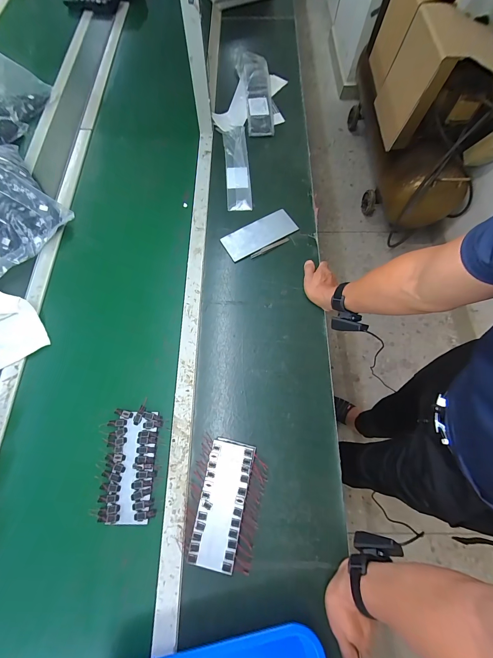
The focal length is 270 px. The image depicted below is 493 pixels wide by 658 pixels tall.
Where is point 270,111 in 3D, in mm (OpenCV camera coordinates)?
(75, -705, 865)

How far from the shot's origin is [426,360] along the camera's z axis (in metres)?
1.38

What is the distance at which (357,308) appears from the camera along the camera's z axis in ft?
1.78

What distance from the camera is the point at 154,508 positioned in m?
0.51

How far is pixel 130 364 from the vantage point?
1.936ft

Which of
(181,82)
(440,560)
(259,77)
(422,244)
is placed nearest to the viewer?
(181,82)

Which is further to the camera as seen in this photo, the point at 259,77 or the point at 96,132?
the point at 259,77

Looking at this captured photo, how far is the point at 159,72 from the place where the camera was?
0.70 meters

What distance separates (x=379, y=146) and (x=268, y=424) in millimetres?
1484

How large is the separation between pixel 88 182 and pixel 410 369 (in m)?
1.56

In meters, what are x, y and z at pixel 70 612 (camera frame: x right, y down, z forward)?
(-0.330, 0.530, 0.506)

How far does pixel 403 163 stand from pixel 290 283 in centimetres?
125.0

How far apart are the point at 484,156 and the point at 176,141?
1.43 m

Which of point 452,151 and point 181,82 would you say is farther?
point 452,151

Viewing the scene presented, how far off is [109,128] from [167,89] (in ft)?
0.76

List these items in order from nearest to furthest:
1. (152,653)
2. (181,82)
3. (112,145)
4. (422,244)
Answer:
(152,653), (181,82), (112,145), (422,244)

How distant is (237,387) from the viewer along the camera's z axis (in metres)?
0.59

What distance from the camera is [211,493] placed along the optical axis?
0.50 m

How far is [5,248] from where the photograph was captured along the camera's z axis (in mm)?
667

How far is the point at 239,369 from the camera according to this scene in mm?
604

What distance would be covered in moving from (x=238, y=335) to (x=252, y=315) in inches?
2.41

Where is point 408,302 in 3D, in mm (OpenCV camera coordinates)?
(241, -41, 413)

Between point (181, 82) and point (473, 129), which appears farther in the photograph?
point (473, 129)
